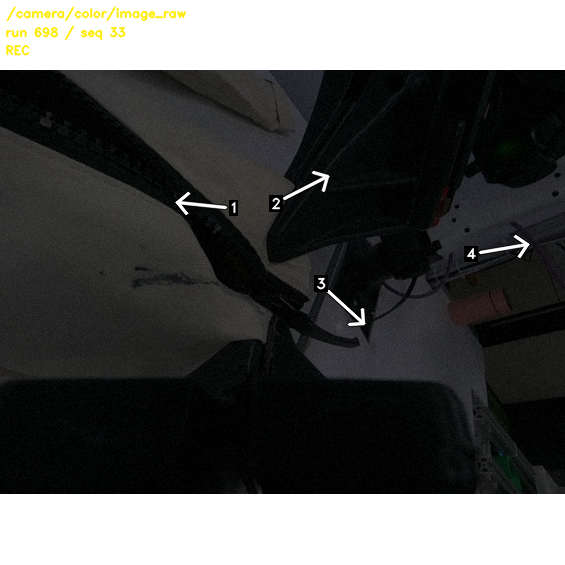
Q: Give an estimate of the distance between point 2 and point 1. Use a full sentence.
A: As the crow flies, point 2 to point 1 is 61 millimetres.
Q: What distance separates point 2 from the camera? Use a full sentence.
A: The range from the camera to point 2 is 138 millimetres.
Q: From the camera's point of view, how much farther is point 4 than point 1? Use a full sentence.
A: Point 4 is more remote from the camera than point 1 by 629 millimetres.
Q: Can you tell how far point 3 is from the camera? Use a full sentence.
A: Along the camera's viewing axis, point 3 is 564 millimetres out.
